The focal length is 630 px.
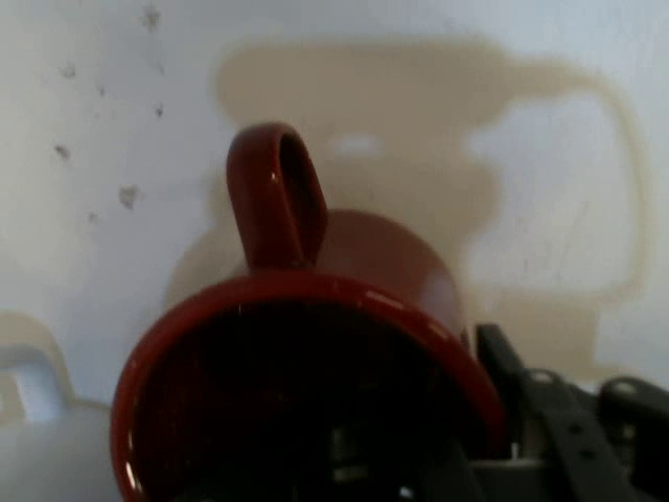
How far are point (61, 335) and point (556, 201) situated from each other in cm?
19.2

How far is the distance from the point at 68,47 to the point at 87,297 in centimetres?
9.1

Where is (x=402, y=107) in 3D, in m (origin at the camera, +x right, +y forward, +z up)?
(0.022, 0.208, 0.047)

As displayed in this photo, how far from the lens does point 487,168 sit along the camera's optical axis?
21.0 cm

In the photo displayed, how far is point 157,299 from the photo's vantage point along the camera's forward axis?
24.0 cm

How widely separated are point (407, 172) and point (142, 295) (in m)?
0.110

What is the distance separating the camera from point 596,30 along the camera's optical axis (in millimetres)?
194

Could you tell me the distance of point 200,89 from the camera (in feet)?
0.702

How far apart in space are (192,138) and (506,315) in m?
0.126

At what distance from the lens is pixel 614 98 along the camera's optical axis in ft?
0.655

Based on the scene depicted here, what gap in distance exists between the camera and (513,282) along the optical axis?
0.221m

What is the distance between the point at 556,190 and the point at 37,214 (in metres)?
0.185

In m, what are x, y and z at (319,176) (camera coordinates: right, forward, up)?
(-0.005, 0.217, 0.026)

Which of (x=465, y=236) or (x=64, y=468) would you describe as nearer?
(x=465, y=236)

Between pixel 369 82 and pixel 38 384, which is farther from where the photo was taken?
pixel 38 384

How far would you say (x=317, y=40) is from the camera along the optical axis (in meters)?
0.205

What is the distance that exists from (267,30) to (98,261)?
106mm

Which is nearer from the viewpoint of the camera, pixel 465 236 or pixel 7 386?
pixel 465 236

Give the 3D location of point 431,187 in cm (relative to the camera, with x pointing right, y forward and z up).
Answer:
(3.3, 21.4, 2.1)

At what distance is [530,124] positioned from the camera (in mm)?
205

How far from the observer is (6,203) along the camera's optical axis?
0.235m
